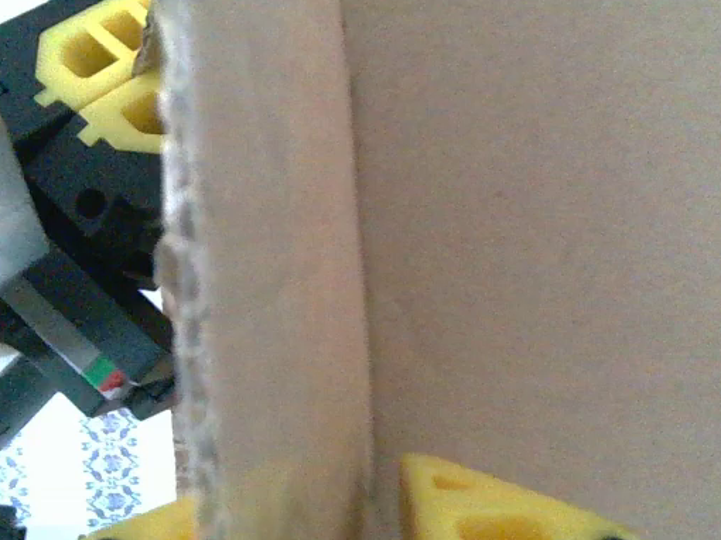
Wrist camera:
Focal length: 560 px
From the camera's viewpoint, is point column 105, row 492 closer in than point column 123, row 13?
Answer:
no
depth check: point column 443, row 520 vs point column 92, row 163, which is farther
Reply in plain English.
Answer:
Point column 92, row 163 is the farther one.
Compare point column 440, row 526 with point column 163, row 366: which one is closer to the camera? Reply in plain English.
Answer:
Point column 440, row 526 is in front.
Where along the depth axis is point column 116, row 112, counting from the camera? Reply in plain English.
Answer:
Roughly 115mm from the viewpoint.
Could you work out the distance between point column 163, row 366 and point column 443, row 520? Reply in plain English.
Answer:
Around 69mm.
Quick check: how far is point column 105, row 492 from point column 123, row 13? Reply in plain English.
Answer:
About 739mm.
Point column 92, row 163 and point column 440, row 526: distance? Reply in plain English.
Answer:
About 94mm.
